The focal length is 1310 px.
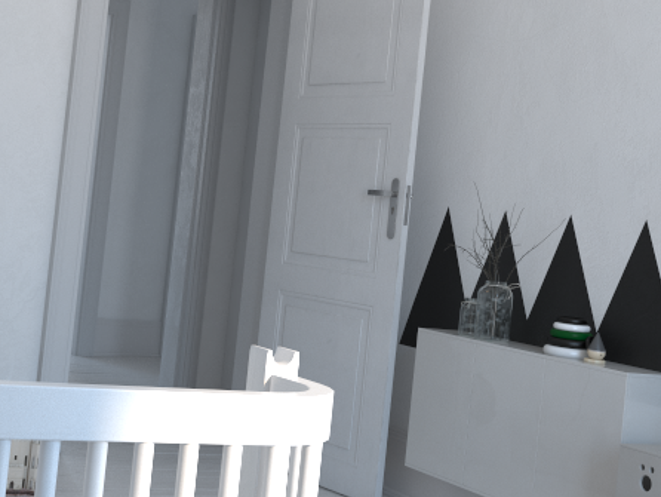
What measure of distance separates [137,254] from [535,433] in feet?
15.1

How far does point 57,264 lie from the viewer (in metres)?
4.71

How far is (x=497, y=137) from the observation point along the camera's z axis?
442 cm

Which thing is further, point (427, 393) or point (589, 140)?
point (427, 393)

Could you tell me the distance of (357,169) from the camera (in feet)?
15.5

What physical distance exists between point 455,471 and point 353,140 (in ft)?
4.11

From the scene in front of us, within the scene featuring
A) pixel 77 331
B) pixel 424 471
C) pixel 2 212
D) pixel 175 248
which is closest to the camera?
pixel 424 471

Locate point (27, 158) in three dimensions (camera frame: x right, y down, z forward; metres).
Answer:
(-1.10, -0.33, 4.67)

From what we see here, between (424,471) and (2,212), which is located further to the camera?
(2,212)

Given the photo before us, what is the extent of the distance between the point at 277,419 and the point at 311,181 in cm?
409

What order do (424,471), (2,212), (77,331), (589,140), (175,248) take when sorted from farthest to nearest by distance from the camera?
(77,331)
(175,248)
(2,212)
(424,471)
(589,140)

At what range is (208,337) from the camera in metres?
6.26

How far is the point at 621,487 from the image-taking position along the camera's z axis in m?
3.45

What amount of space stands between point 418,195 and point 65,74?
4.45 ft

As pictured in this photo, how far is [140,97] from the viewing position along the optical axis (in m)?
8.01

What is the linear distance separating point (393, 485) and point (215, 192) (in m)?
2.02

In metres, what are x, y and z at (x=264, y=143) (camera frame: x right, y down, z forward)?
(-0.27, -0.42, 5.28)

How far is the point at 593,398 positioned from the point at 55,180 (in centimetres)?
211

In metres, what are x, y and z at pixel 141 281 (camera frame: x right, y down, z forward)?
(-1.18, 0.20, 8.15)

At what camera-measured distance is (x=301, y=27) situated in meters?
5.05

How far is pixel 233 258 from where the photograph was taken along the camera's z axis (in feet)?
20.7

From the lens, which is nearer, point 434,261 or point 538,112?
point 538,112

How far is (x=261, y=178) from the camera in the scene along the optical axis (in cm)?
528
